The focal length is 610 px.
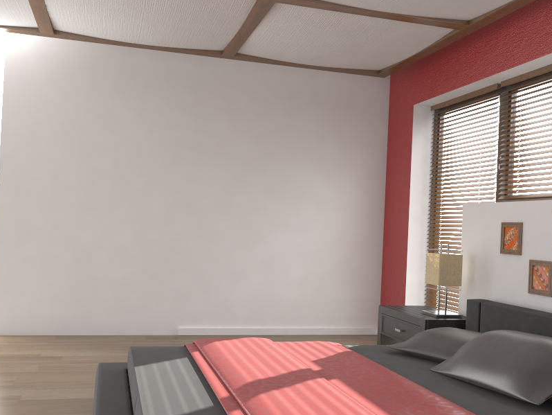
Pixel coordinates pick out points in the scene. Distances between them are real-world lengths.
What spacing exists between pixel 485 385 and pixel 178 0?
283 cm

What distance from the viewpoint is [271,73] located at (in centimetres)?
558

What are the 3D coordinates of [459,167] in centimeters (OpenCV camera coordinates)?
(152, -33, 506)

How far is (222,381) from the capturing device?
8.18ft

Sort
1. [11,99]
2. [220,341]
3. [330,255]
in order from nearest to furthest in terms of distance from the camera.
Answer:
[220,341]
[11,99]
[330,255]

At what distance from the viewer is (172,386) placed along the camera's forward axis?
96.7 inches

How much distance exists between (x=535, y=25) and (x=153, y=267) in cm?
345

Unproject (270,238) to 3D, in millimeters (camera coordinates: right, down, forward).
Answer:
(-47, 282, 5548)

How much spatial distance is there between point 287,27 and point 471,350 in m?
2.53

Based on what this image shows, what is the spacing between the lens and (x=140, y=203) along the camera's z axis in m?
5.25

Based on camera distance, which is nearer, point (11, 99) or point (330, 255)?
point (11, 99)

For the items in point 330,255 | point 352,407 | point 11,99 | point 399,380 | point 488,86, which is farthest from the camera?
point 330,255

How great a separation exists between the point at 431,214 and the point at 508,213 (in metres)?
1.46

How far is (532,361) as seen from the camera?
2484 mm

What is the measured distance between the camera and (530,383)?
2.41 m

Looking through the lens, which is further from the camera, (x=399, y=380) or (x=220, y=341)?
(x=220, y=341)

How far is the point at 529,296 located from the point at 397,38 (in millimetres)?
1985

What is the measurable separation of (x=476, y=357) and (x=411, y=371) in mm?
330

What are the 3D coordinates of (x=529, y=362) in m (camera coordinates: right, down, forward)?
(1.03, 0.63, 2.49)

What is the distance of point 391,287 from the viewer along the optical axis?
18.4 ft

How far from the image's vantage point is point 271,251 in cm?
555

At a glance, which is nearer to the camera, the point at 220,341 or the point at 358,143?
the point at 220,341

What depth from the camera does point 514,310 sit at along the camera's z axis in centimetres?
347
